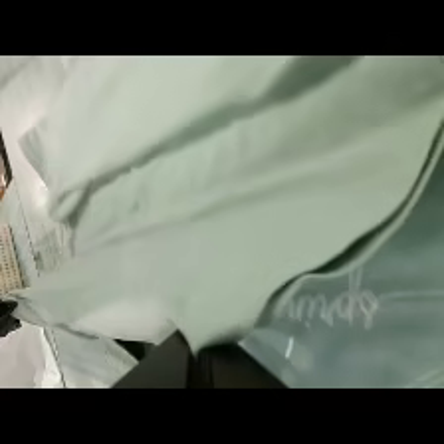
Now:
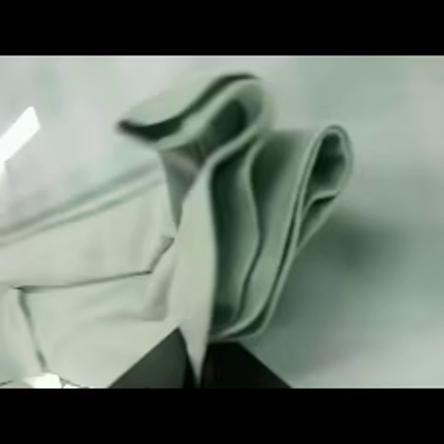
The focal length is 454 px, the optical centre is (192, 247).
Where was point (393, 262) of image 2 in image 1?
out of view
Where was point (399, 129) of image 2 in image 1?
out of view
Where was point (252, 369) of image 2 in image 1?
on the gripper
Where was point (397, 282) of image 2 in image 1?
out of view
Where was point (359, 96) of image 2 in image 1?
out of view
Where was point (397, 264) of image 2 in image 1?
out of view
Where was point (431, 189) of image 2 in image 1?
out of view
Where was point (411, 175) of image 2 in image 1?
out of view
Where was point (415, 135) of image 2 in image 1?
out of view
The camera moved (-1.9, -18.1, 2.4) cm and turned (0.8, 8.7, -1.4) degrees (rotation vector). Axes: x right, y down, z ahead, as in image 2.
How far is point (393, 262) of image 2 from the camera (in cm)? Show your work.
Match in image 1: out of view, so can't triangulate
Estimated depth ~ 16.9 cm
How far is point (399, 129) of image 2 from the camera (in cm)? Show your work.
Match in image 1: out of view, so can't triangulate
Estimated depth ~ 15.3 cm
